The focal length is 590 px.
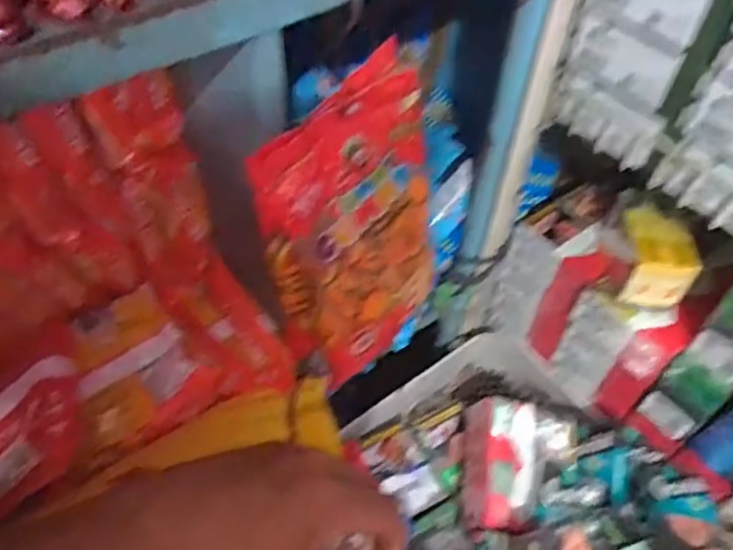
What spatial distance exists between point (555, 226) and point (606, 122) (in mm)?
148

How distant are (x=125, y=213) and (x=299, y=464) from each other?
22.4cm

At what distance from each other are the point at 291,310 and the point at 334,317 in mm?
31

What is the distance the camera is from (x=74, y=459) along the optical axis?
373 mm

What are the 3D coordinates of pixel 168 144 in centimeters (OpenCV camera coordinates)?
(-13.9, -9.1, 41.6)

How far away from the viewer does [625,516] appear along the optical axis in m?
0.511

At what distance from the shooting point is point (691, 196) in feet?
1.383

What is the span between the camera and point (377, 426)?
0.614 metres

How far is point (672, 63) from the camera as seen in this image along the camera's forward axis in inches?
15.32

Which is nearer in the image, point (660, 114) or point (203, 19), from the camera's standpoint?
point (203, 19)

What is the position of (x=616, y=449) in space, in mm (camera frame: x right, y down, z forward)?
(226, 158, 537)

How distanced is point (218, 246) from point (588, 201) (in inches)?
14.30

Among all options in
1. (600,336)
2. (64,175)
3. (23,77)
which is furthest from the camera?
(600,336)

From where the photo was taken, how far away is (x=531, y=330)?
0.642 metres

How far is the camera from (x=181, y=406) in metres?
0.418

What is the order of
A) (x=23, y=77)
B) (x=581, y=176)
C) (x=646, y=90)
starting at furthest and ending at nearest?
(x=581, y=176)
(x=646, y=90)
(x=23, y=77)

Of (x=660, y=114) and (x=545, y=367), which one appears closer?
(x=660, y=114)

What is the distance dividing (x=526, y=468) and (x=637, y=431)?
0.117m

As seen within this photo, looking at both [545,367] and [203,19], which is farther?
[545,367]

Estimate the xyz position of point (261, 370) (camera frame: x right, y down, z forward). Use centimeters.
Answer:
(-8.4, 7.6, 47.2)

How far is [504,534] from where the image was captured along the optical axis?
0.504 meters

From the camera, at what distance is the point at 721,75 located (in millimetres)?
369

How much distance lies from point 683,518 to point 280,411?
1.134 ft
